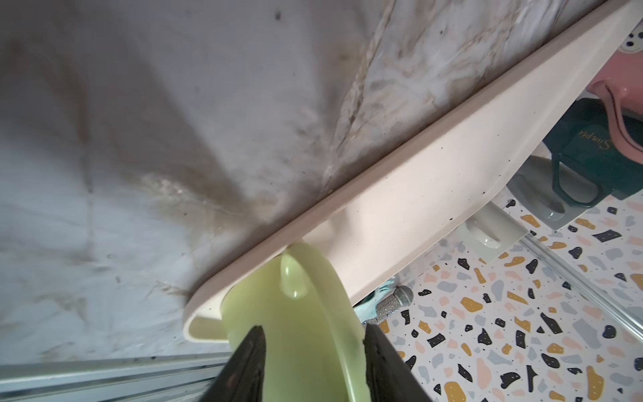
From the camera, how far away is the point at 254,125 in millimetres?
80

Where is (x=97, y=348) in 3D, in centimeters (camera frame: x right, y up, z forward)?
(-11.4, -6.7, 11.7)

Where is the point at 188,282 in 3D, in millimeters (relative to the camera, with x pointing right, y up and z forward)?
(-68, -35, 119)

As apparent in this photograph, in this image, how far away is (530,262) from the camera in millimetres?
753

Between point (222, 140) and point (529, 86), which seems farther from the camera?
point (529, 86)

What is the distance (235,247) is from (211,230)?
20 mm

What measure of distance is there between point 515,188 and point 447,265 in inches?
19.46

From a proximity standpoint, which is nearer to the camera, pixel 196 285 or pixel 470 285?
pixel 196 285

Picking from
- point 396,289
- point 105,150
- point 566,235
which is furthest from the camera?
point 566,235

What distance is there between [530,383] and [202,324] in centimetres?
93.6

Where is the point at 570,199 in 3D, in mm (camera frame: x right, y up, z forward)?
(331, 15, 294)

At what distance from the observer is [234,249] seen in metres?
0.12

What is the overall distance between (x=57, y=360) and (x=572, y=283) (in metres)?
1.09

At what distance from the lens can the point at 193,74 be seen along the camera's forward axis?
61mm

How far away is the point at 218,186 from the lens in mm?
89

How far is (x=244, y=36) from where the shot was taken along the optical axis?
0.199 ft

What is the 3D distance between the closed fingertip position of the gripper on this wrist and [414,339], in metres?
0.80

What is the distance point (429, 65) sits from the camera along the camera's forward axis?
10.4cm

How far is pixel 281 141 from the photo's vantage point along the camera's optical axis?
0.09 meters

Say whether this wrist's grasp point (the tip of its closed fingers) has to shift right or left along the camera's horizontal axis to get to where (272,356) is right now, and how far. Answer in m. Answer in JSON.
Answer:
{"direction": "left", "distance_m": 0.021}

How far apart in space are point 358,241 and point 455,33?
148mm

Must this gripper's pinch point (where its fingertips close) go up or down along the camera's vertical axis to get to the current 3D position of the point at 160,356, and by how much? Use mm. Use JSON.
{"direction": "down", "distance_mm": 46}

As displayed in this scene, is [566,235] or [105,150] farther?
[566,235]

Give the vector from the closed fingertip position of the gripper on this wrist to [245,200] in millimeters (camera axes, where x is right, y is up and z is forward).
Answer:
(-32, 55, 7)

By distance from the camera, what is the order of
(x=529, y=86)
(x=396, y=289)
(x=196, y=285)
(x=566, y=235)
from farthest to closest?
(x=566, y=235), (x=396, y=289), (x=529, y=86), (x=196, y=285)

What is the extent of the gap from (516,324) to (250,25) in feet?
3.21

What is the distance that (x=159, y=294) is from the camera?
11.4cm
